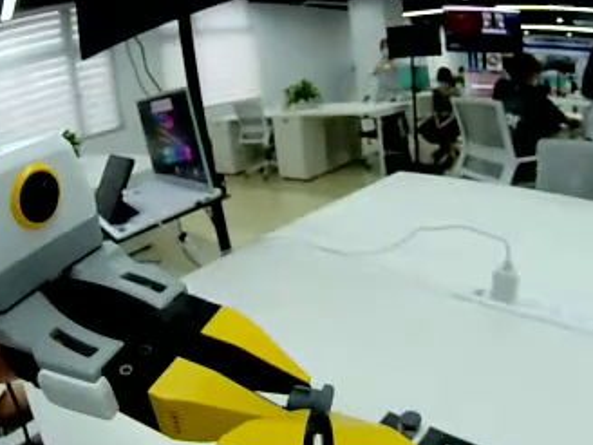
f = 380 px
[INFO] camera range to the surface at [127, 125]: 422.6 centimetres
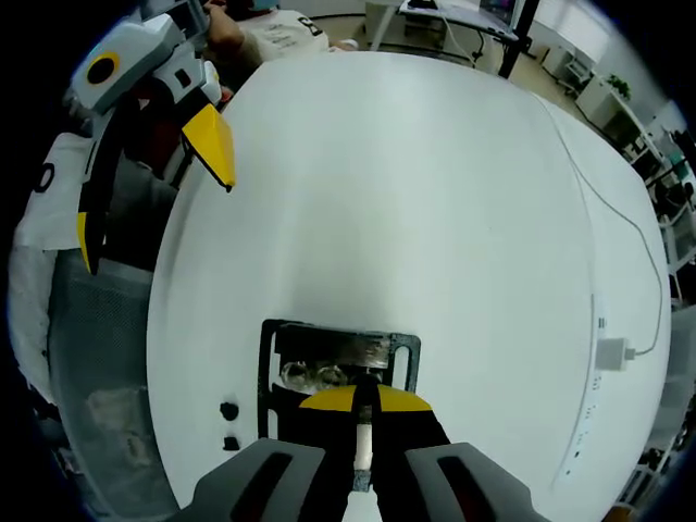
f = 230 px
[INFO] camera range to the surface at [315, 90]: 25.6 centimetres
